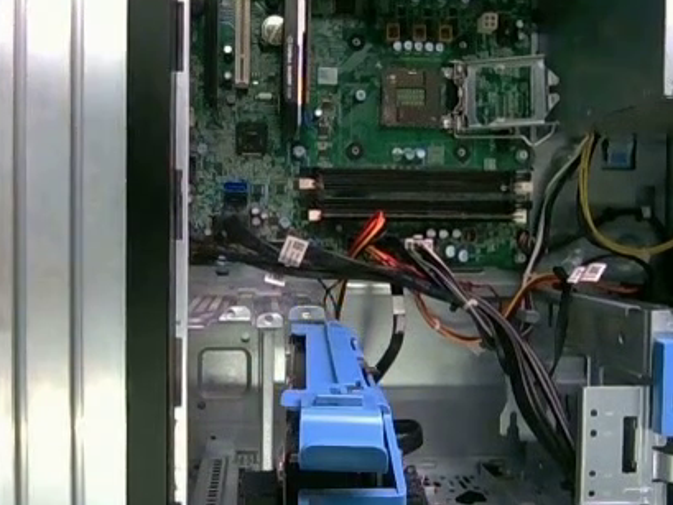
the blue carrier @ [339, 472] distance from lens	5.3in
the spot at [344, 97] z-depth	17.7in
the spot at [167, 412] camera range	11.4in
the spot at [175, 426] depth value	11.7in
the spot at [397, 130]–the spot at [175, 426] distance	10.1in
